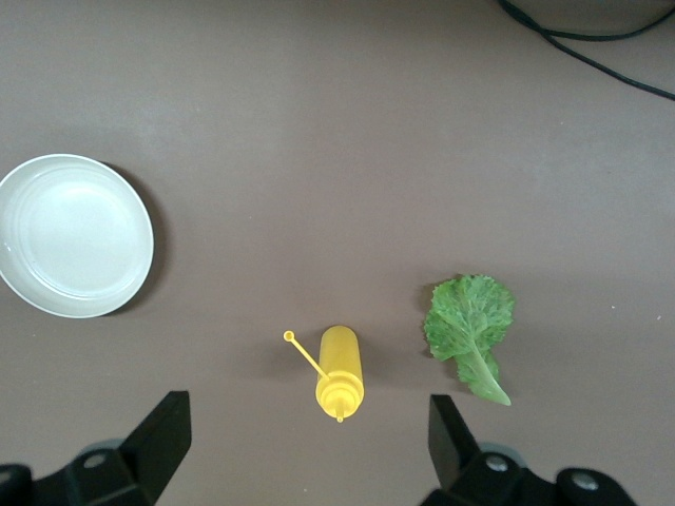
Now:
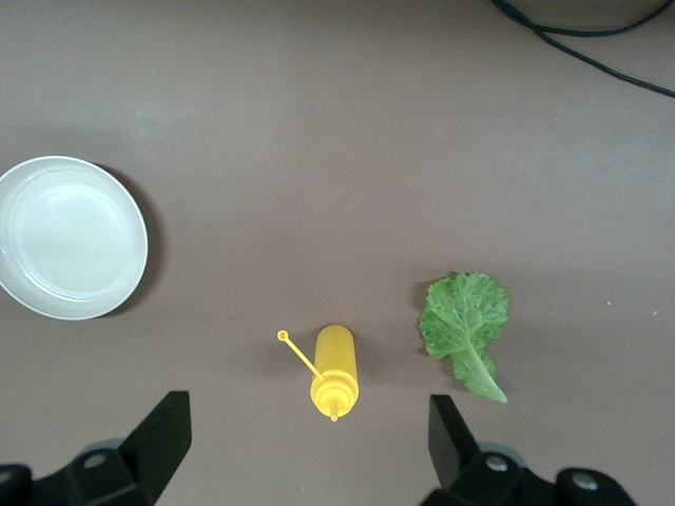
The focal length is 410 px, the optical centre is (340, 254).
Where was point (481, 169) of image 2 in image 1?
[487, 171]
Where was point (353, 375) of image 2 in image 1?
[359, 376]
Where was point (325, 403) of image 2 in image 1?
[330, 404]
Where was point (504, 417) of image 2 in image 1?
[508, 420]
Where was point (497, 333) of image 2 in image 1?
[501, 336]
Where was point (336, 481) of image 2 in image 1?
[339, 482]
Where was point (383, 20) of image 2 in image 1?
[391, 22]
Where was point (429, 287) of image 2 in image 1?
[434, 289]
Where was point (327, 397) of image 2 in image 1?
[333, 398]
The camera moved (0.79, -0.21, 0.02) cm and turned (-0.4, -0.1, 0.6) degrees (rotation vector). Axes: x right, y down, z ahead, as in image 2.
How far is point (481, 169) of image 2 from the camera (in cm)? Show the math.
In image 1: (487, 171)
Lens distortion: small
Without the rotation = (487, 171) rotated by (0.4, 0.1, -0.6) degrees = (487, 166)
Parallax in x = 487 - 481 = 6 px, too small to triangulate
Depth ≈ 50.2 cm
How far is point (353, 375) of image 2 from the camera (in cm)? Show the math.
In image 1: (359, 376)
Lens distortion: small
Without the rotation = (359, 376) rotated by (0.4, 0.1, -0.6) degrees = (361, 373)
Parallax in x = 361 - 353 = 8 px, too small to triangulate
Depth ≈ 41.3 cm
